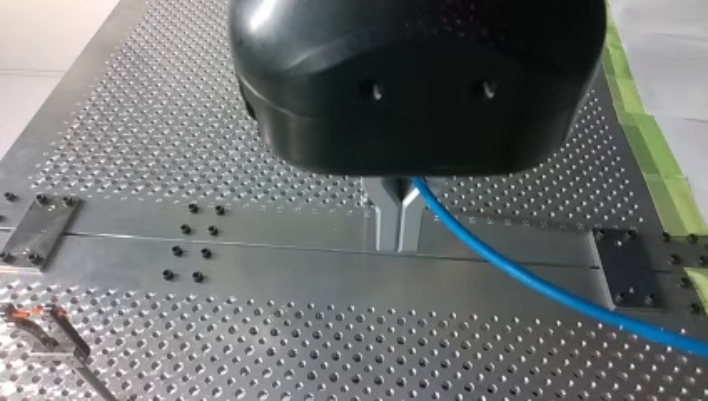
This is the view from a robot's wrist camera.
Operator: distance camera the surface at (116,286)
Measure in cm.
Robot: The surface at (116,286) sits about 51.0 centimetres away.
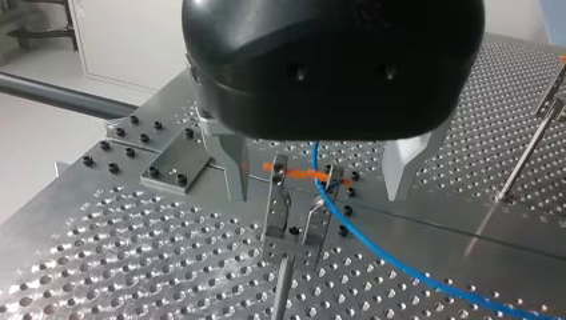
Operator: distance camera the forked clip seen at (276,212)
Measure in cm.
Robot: The forked clip seen at (276,212) sits about 20.3 centimetres away.
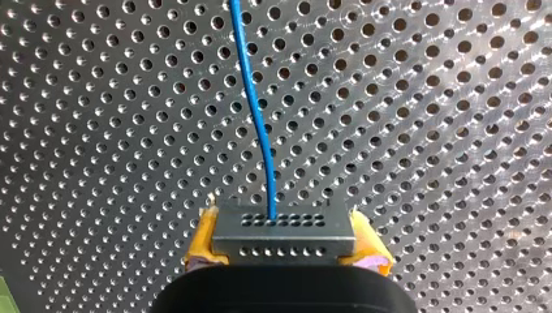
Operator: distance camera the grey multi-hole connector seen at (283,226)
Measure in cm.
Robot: The grey multi-hole connector seen at (283,226) sits about 12.1 centimetres away.
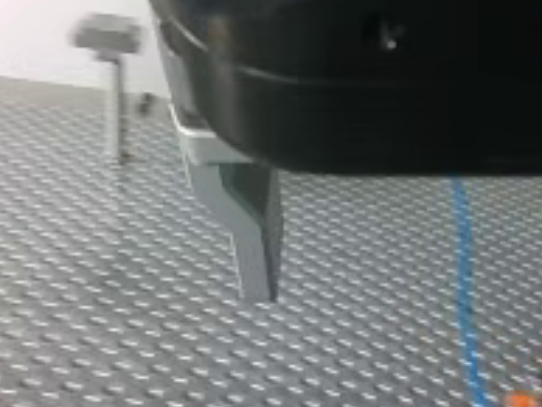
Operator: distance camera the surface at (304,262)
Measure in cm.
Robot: The surface at (304,262) sits about 57.5 centimetres away.
